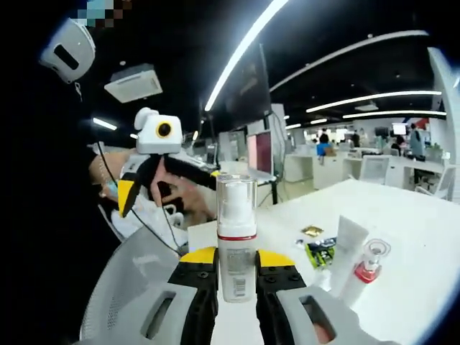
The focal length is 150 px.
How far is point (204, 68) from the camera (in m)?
2.341
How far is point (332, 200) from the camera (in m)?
0.674
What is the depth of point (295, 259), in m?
0.345
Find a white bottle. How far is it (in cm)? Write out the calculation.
Pixel: (237, 230)
Endpoints: (217, 238), (256, 238)
Apparent span = 256 - 217 = 39 px
Actual span: about 2.6 cm
Depth = focal length * actual span / apparent span = 150 * 2.6 / 39 = 10.0 cm
